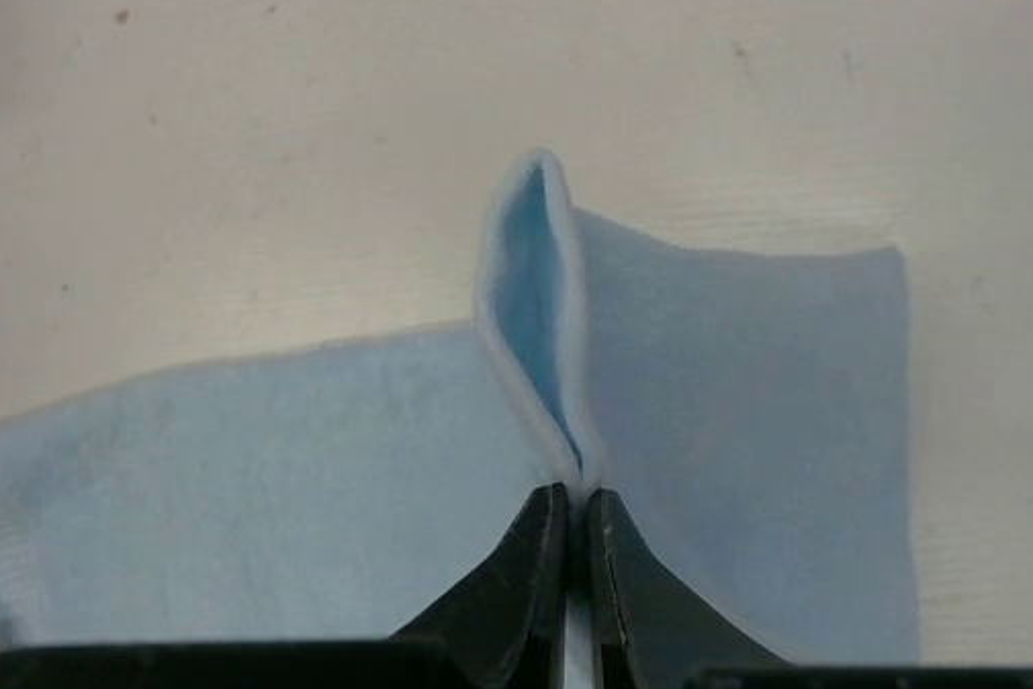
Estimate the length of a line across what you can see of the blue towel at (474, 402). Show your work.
Real size ≈ 36.0 cm
Edges: (98, 393), (904, 413)
Size in the image = √((904 − 98)² + (413 − 393)²) = 806 px
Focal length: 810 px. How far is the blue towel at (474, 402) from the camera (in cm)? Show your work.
Distance from the camera = focal length × real size / size in the image = 810 × 36.0 / 806 = 36.2 cm
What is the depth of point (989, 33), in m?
0.306
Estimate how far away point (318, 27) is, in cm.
34.3
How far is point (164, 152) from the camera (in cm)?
35.8
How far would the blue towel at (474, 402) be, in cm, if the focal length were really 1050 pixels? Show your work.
Distance from the camera = focal length × real size / size in the image = 1050 × 36.0 / 806 = 46.9 cm
